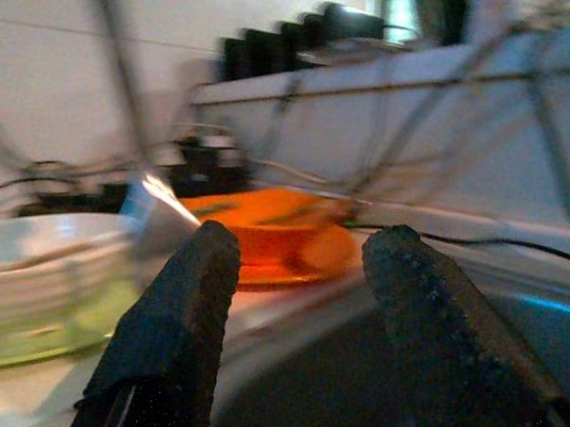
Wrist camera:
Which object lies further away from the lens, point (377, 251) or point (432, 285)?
point (377, 251)
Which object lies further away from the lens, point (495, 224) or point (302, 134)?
point (302, 134)
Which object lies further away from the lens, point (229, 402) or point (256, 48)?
point (256, 48)
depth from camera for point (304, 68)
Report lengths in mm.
589 mm
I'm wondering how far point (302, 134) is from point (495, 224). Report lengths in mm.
327 mm
